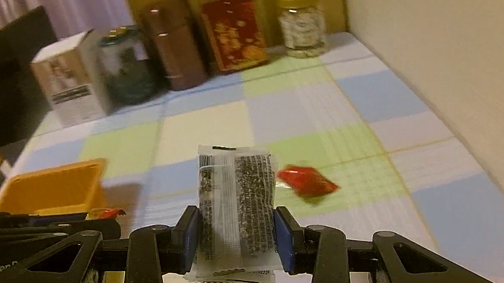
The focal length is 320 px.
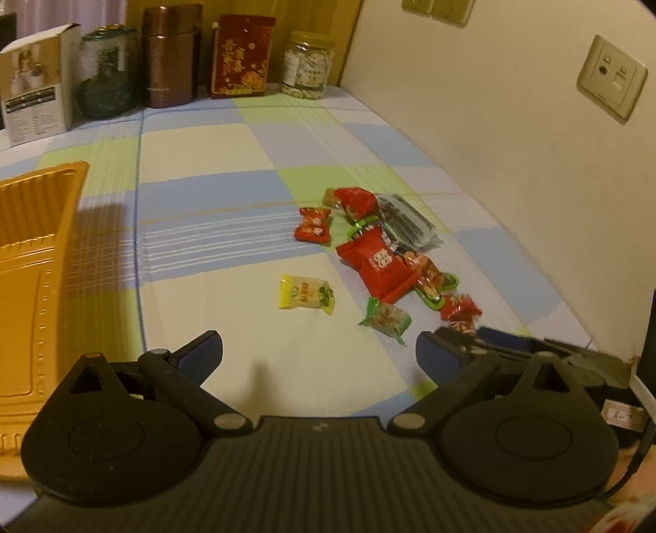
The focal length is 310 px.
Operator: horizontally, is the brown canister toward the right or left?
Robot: Left.
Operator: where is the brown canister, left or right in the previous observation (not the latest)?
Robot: Left.
